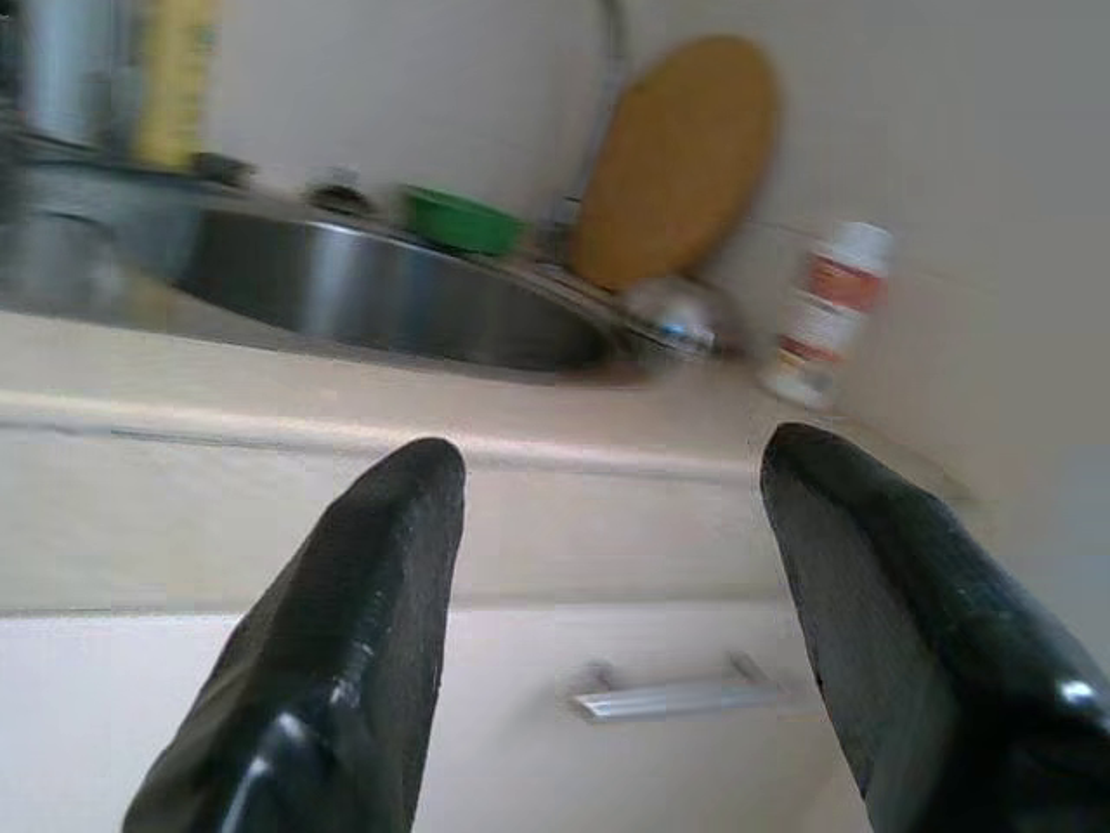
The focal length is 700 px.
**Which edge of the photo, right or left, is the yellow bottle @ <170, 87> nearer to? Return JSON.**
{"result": "left"}

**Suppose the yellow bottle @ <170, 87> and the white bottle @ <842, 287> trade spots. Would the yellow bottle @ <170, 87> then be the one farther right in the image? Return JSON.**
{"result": "yes"}

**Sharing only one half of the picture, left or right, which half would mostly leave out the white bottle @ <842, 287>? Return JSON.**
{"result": "left"}

